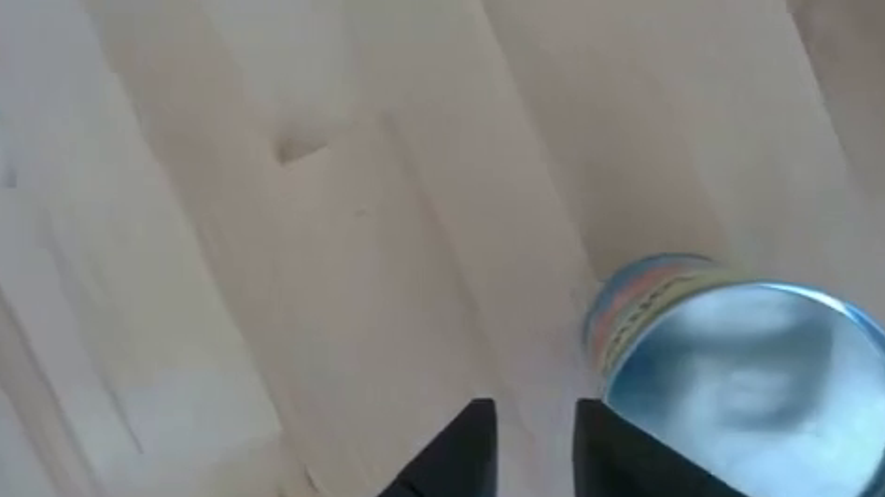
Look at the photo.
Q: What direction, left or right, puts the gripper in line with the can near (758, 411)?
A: right
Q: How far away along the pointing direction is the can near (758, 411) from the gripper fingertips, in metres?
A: 0.014m
